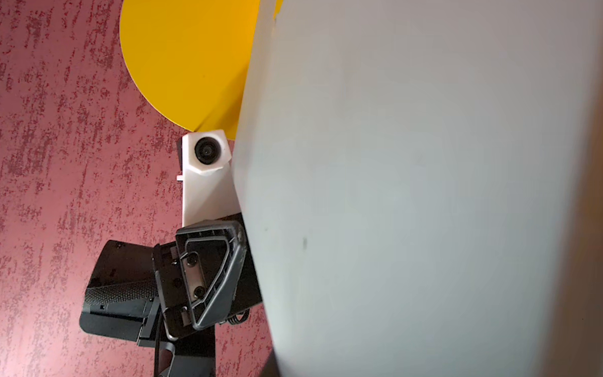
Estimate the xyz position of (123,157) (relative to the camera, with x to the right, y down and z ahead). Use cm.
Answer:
(-31.9, -5.8, 65.3)

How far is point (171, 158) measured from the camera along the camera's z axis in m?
0.674

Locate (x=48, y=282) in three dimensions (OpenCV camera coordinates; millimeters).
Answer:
(-423, 141, 654)

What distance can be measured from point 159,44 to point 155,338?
26.0 cm

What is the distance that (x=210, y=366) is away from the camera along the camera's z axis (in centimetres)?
34.4

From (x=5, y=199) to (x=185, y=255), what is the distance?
54.1 cm

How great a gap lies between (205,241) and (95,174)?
1.617ft

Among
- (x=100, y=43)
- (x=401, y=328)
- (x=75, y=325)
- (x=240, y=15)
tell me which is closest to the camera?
(x=401, y=328)

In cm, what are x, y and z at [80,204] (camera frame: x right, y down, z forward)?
(-38.1, 1.9, 64.9)

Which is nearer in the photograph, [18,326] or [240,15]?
[240,15]

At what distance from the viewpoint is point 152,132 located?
658 mm

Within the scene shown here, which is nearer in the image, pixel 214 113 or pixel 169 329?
pixel 169 329

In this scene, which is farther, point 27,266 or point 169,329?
point 27,266

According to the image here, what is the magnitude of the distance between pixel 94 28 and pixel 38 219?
319 millimetres

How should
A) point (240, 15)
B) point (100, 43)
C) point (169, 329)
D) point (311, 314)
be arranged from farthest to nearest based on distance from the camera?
1. point (100, 43)
2. point (240, 15)
3. point (169, 329)
4. point (311, 314)

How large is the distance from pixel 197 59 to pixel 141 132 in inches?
13.78

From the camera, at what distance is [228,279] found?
23.1cm

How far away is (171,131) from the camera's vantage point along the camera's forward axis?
26.26 inches

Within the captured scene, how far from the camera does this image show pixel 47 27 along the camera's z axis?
0.596 metres

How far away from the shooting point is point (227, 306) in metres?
0.244

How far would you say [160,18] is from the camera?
343 millimetres

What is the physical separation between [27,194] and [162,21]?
452mm

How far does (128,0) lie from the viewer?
1.097ft
